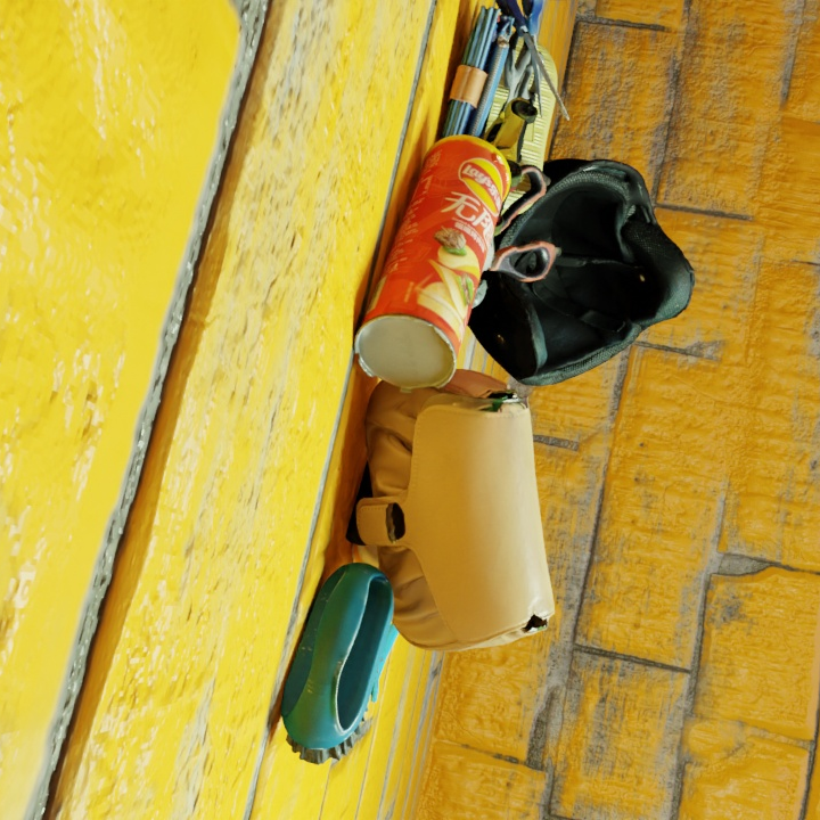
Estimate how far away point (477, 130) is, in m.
0.97
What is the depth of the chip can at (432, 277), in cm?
74.7
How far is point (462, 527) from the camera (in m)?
0.69
